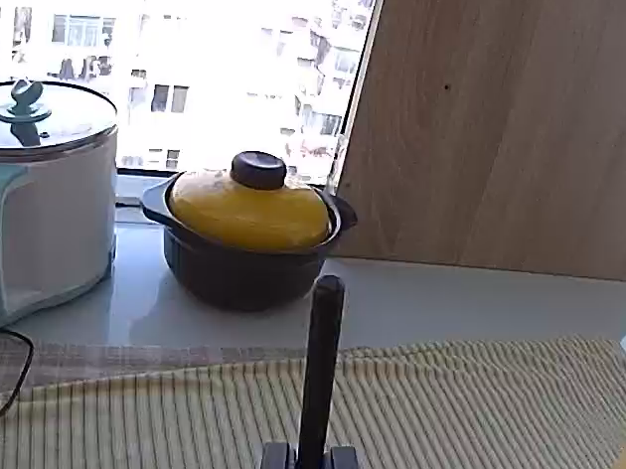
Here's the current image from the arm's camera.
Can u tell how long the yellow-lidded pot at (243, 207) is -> roughly 0.142 m
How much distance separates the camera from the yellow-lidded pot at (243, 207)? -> roughly 0.512 m
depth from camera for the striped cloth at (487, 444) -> roughly 0.472 m
